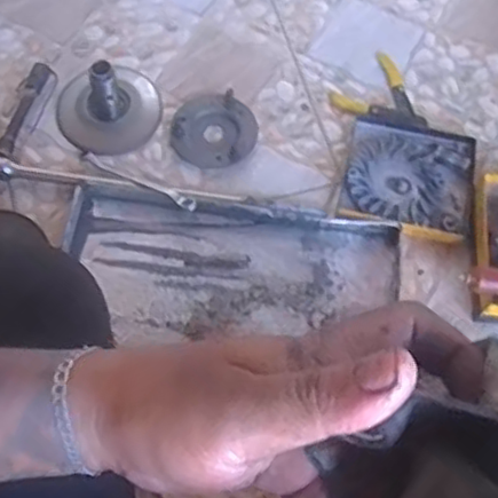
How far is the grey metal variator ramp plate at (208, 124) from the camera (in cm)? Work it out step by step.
Edge pixels: (169, 129), (258, 129)
Physical span ≈ 11.5 cm
Span in pixels = 258 - 169 = 89 px
Focal length ≈ 740 px
Distance from the camera = focal length * physical span / span in pixels = 740 * 11.5 / 89 = 95.6 cm
